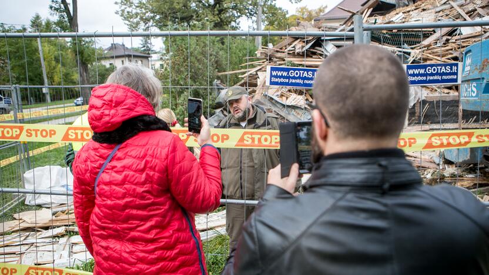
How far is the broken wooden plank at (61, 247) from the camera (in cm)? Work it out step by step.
Edges: (64, 237), (60, 259)
True span ≈ 30.1 cm
Apparent span = √((64 - 60)² + (259 - 237)²) = 22 px
Focal length ≈ 380 px
Depth = focal length · true span / apparent span = 380 · 30.1 / 22 = 519.9 cm
